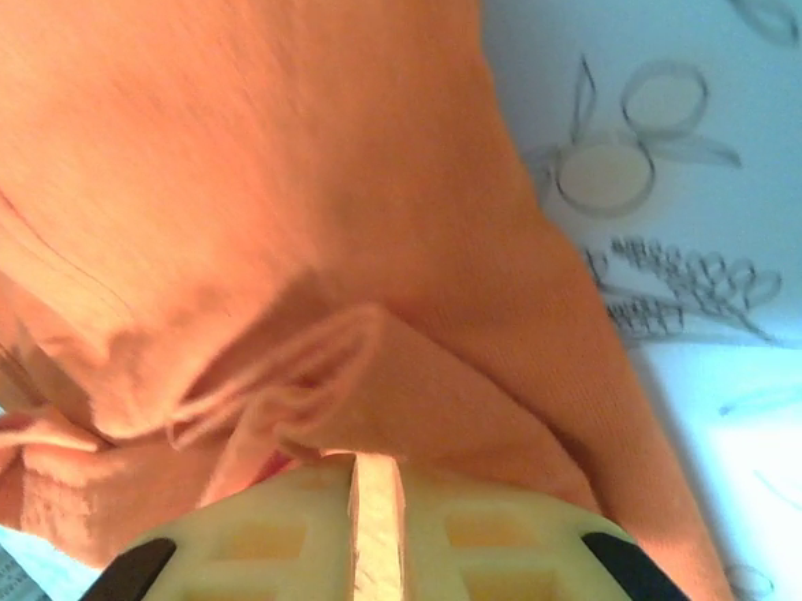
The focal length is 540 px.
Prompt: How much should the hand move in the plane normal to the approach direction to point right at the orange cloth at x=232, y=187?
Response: 2.3 cm to the left, 4.8 cm up

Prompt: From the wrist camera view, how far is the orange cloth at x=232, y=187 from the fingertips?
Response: Around 5.5 cm

